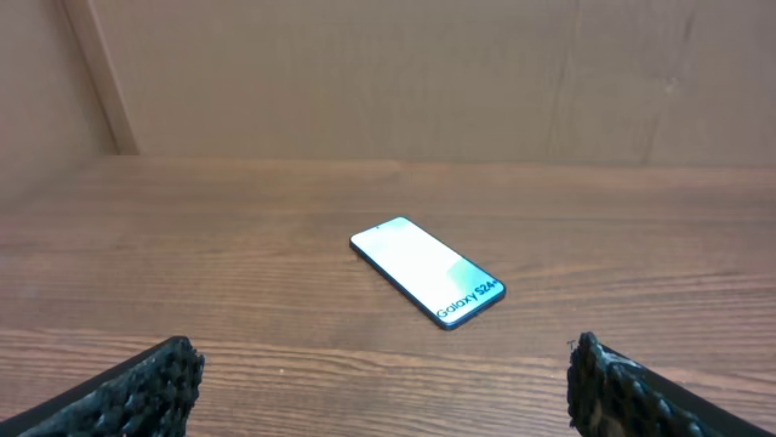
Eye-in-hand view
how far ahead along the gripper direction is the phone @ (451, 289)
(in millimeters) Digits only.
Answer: 216
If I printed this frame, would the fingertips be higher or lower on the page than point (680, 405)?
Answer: higher
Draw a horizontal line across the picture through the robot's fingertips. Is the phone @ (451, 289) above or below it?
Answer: above
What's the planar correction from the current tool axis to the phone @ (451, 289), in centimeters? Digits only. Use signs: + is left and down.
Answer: (-5.5, 13.8)
